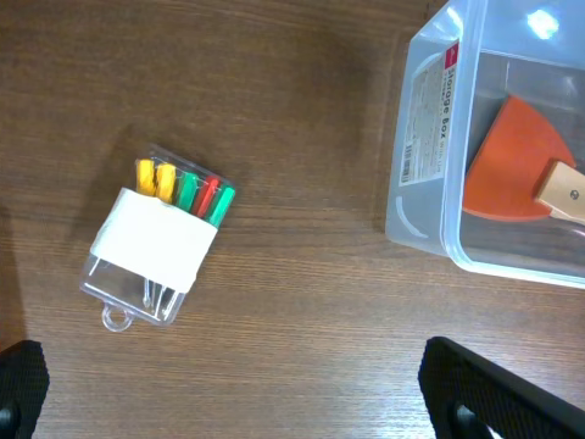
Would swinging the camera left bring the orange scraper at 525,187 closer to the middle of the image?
No.
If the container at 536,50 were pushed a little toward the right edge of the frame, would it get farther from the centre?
Yes.
